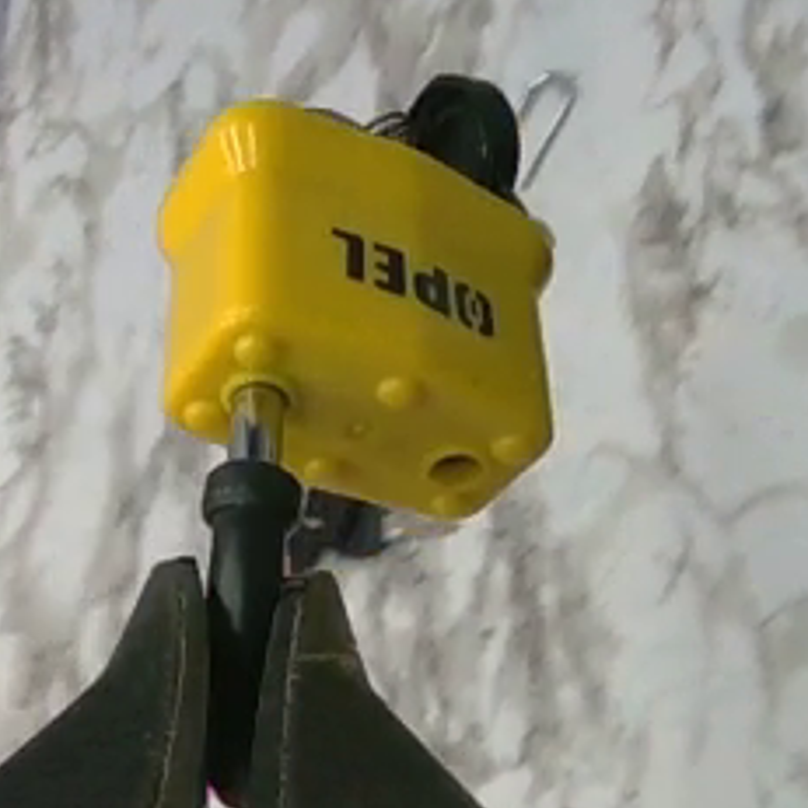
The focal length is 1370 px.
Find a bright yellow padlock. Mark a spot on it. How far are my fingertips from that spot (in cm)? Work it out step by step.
Where the fingertips would meet: pixel (254, 606), depth: about 14.9 cm
Bright yellow padlock: pixel (355, 278), depth: about 15.0 cm
Ahead = object depth - fingertip depth = 15.0 - 14.9 = 0.1 cm
Right of the fingertips: about 1.1 cm
Down from the fingertips: about -3.6 cm
Straight-line distance = sqrt(ahead^2 + right^2 + down^2) = sqrt(0.1^2 + 1.1^2 + (-3.6)^2) = 3.8 cm
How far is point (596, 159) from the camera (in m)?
0.584
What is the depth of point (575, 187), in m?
0.587
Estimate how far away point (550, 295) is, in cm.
57.9
